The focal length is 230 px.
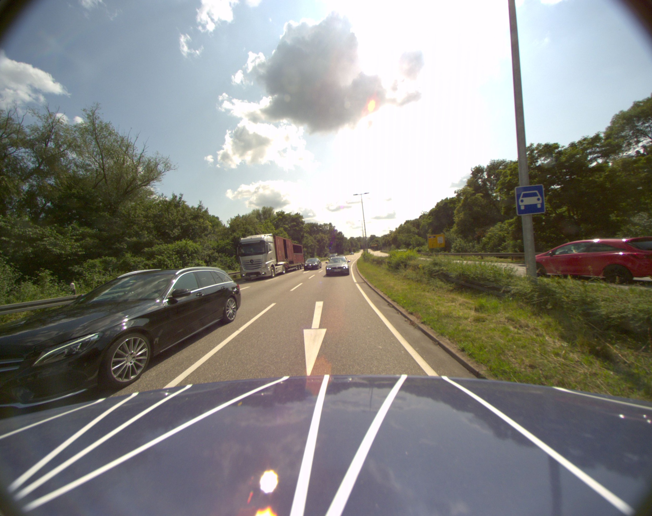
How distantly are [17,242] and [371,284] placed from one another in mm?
25714

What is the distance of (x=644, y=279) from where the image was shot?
655 cm

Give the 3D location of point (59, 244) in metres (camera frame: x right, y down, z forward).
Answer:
(-20.40, -1.24, 17.48)

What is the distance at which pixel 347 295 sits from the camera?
9.61 meters

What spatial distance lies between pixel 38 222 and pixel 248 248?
64.0ft

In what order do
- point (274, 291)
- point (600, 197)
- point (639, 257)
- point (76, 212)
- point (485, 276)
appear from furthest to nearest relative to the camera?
point (76, 212) → point (600, 197) → point (274, 291) → point (639, 257) → point (485, 276)

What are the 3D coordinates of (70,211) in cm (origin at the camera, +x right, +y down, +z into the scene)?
(-2297, -435, 2047)

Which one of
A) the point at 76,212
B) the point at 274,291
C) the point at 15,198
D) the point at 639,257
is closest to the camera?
the point at 639,257

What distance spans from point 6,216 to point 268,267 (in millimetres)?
21784

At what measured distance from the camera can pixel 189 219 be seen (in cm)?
2417

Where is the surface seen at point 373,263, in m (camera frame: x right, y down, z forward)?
(4.88, 0.36, 24.44)

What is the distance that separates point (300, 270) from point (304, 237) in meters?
33.8

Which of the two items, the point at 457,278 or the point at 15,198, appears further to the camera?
the point at 15,198

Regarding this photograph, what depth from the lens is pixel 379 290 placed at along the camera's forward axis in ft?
31.4

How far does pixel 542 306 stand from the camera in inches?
169

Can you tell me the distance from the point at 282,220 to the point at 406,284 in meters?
52.8

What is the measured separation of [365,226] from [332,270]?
58.5 ft

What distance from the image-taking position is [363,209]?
3407 cm

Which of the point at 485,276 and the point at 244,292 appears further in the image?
the point at 244,292

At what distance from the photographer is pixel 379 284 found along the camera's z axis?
1110 cm

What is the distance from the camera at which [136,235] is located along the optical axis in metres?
21.8

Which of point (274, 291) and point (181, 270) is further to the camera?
point (181, 270)

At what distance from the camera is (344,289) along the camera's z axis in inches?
448
